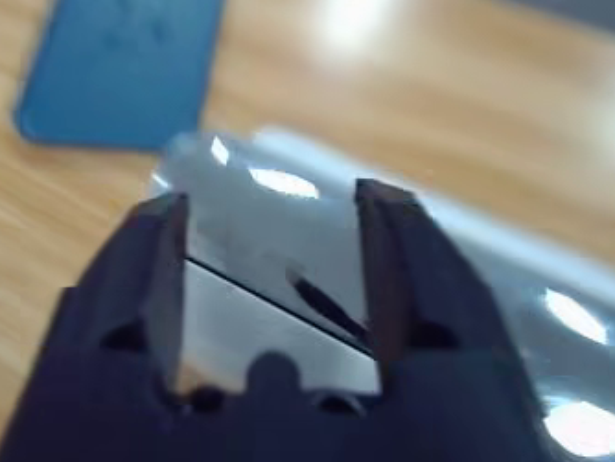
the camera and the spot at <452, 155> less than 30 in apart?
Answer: Yes.
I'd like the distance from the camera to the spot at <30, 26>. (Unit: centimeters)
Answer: 51.8 cm.
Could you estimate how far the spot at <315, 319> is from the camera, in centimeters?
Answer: 17.4 cm.
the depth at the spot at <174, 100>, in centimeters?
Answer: 47.4 cm.
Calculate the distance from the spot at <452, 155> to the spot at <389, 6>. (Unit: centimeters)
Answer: 16.8 cm.
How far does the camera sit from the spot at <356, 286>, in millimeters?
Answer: 172 mm.
